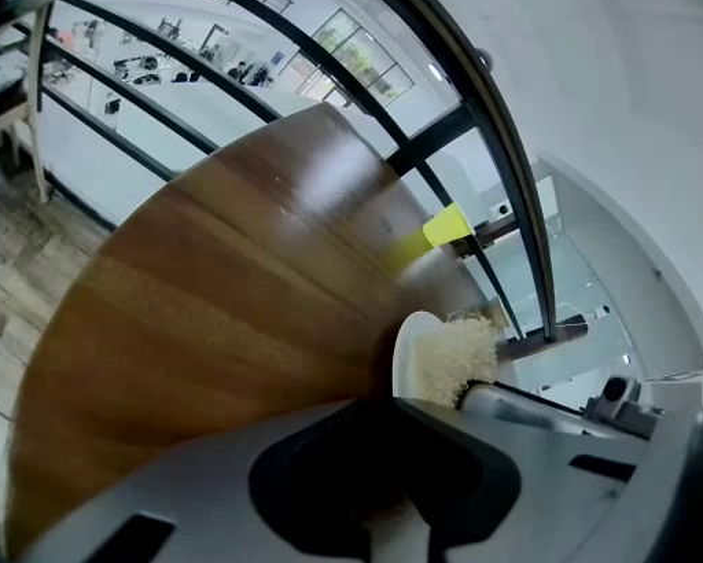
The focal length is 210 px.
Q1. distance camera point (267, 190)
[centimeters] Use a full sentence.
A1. The depth of point (267, 190) is 13.2 centimeters.

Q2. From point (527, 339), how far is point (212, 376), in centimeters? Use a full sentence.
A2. Point (527, 339) and point (212, 376) sit about 183.2 centimeters from each other.

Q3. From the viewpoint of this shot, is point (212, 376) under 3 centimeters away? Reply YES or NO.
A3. NO

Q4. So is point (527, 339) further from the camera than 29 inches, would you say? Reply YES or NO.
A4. YES

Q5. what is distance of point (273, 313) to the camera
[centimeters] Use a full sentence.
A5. The camera is separated from point (273, 313) by 10.0 centimeters.

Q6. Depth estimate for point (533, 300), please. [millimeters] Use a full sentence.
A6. The depth of point (533, 300) is 3100 millimeters.

